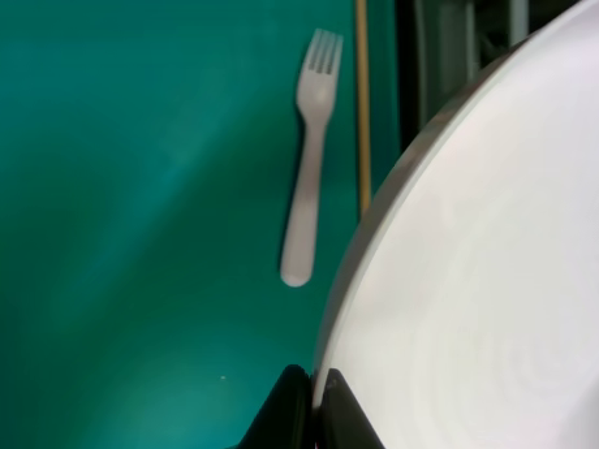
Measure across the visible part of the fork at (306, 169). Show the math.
Physical size ~ 16.2 cm
Opposite edges: (291, 285), (324, 31)
Size in pixels = sqrt((324 - 291)**2 + (285 - 31)**2) = 256 px
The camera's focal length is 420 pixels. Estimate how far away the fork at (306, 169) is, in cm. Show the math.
Depth = focal length * physical size / size in pixels = 420 * 16.2 / 256 = 26.6 cm
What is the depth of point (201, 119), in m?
0.242
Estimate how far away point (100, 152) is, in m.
0.225
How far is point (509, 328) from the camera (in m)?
0.113
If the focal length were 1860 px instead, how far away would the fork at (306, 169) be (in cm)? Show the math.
Depth = focal length * physical size / size in pixels = 1860 * 16.2 / 256 = 117.7 cm
